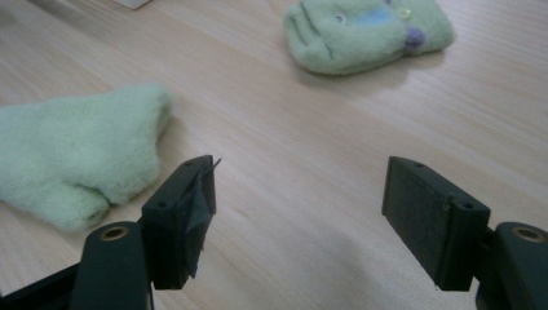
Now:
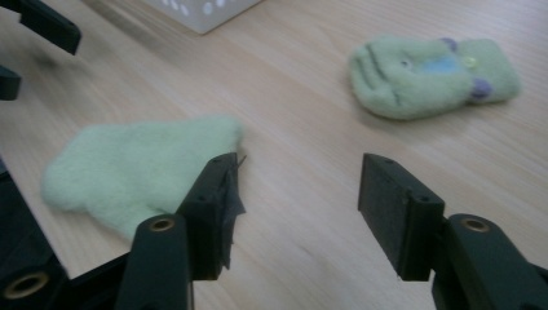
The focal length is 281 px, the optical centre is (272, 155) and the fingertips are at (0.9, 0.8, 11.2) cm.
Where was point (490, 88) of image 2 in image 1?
[424, 36]
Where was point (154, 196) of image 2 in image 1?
[69, 171]
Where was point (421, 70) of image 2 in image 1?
[355, 23]
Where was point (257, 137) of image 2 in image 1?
[192, 106]
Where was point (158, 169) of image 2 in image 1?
[75, 143]
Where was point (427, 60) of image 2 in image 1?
[360, 13]
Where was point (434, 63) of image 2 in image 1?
[368, 16]
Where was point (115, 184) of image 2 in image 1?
[26, 162]
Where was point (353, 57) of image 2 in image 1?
[287, 16]
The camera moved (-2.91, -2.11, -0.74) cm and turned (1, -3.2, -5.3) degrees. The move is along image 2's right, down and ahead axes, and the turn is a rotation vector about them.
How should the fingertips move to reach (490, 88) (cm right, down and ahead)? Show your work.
In image 1: (424, 36)
Lens distortion: small
With the camera's turn undone = (424, 36) rotated by (-1, 3.2, 5.3) degrees = (454, 53)
Disparity in x = 454 - 490 = -36 px
Pixels from centre = 454 - 272 = 182 px
Depth = (focal length * move right - pixels from centre * move ahead) / disparity = (281 * (-2.91) - 182 * (-0.74)) / (-36) = (-817.71 - (-134.68)) / (-36) = -683.03 / (-36) = 19.0 cm
Right of the camera: about 14.9 cm
Down from the camera: about -4.6 cm
From the fingertips = (right, down, depth) - fingertips = (14.9, -4.6, 19.0) - (0.9, 0.8, 11.2) = (14.0, -5.4, 7.8) cm
Between the fingers? no
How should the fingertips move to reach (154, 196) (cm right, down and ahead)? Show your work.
In image 1: (69, 171)
Lens distortion: small
With the camera's turn undone = (69, 171) rotated by (-1, 3.2, 5.3) degrees = (91, 158)
Disparity in x = 91 - 154 = -63 px
Pixels from centre = 91 - 272 = -181 px
Depth = (focal length * move right - pixels from centre * move ahead) / disparity = (281 * (-2.91) - (-181) * (-0.74)) / (-63) = (-817.71 - 133.94) / (-63) = -951.65 / (-63) = 15.1 cm
Right of the camera = (x - centre x) * depth / focal length = (154 - 272) * 15.1 / 281 = -6.3 cm
Down from the camera = (y - centre y) * depth / focal length = (196 - 155) * 15.1 / 281 = 2.2 cm
From the fingertips = (right, down, depth) - fingertips = (-6.3, 2.2, 15.1) - (0.9, 0.8, 11.2) = (-7.2, 1.4, 3.9) cm
Between the fingers? no
